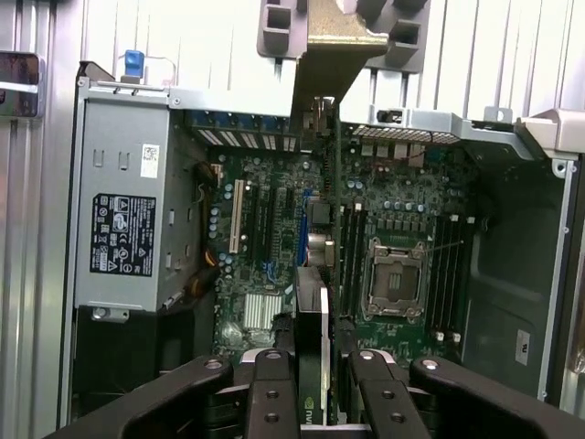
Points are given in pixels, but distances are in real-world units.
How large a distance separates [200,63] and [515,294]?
0.436m

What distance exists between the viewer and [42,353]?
0.446 m

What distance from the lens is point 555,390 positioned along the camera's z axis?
0.980 ft

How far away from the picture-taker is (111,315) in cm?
28.9

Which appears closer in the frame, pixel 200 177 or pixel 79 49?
pixel 200 177

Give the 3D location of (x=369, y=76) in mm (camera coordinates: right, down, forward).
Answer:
(98, -185, 448)

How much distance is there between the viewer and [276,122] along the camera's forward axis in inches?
12.22

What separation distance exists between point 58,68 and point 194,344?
1.218ft

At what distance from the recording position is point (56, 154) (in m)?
0.434

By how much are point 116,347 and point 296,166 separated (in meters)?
0.265

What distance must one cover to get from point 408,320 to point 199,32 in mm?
438

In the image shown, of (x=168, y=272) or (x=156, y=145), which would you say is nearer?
(x=156, y=145)

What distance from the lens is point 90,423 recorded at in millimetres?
73

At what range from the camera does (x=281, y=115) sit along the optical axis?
0.920ft

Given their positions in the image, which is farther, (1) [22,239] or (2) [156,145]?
(1) [22,239]

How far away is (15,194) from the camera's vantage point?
43.3 cm

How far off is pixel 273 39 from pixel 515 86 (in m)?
0.311

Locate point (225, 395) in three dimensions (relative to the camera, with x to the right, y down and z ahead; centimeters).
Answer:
(-1.8, 4.6, 9.6)

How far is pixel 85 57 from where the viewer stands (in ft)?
1.426

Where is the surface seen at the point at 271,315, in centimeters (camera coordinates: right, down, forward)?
(-2.4, 11.0, 43.5)

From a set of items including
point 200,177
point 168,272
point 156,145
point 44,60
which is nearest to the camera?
point 156,145

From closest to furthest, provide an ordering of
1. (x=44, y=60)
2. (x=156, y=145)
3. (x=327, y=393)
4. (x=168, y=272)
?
1. (x=327, y=393)
2. (x=156, y=145)
3. (x=168, y=272)
4. (x=44, y=60)

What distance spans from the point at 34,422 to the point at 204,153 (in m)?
0.404
